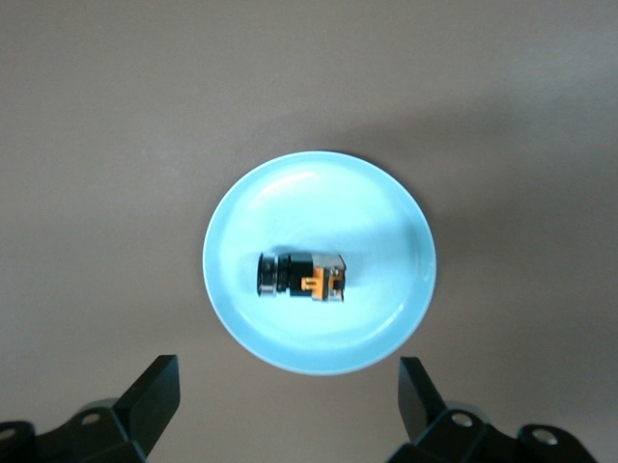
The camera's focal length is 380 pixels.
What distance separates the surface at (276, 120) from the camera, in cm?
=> 29.2 cm
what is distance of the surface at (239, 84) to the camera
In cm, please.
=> 28.8 cm
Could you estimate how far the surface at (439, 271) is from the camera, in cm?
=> 30.9 cm
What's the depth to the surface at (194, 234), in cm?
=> 31.9 cm
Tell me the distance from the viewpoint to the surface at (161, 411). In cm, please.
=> 13.4 cm
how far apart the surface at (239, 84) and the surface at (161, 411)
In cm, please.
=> 23.7 cm
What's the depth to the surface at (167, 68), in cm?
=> 29.0 cm
